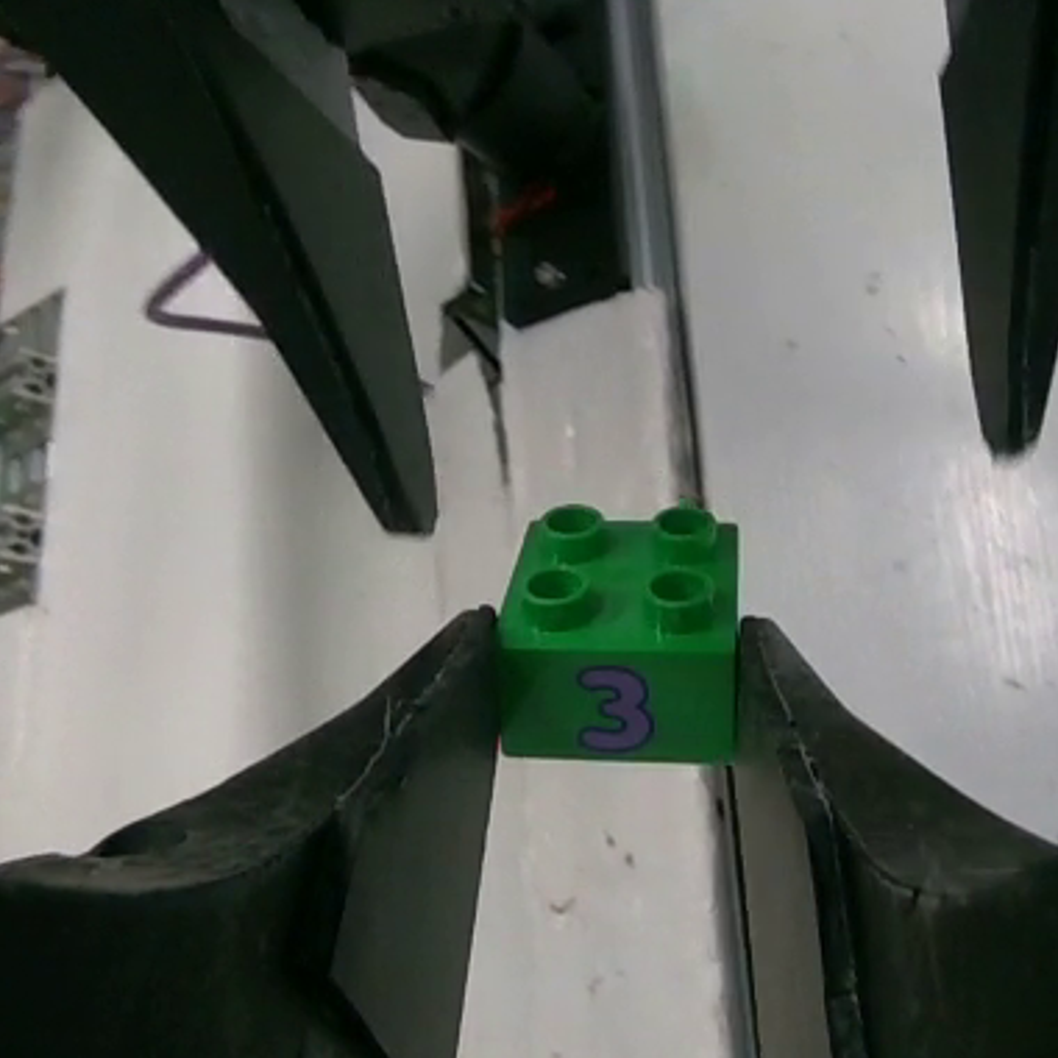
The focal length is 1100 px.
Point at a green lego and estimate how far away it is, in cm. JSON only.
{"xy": [619, 622], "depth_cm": 13.7}
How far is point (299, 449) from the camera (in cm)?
62.0
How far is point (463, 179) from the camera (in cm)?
59.6
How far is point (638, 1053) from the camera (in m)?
0.41
